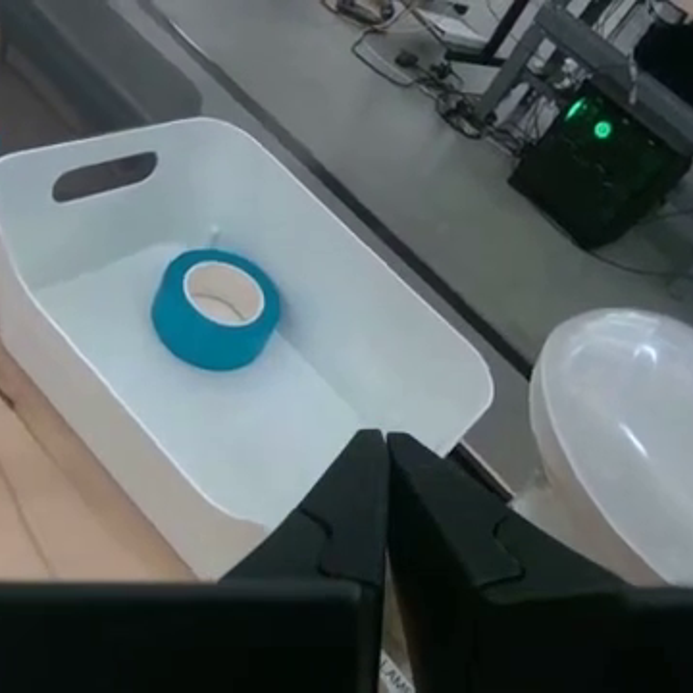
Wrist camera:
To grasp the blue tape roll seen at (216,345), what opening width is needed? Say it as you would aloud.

Six centimetres.

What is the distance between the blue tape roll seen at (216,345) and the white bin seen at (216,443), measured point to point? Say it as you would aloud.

Five centimetres.

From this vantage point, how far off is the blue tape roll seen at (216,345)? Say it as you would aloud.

Thirty-one centimetres.

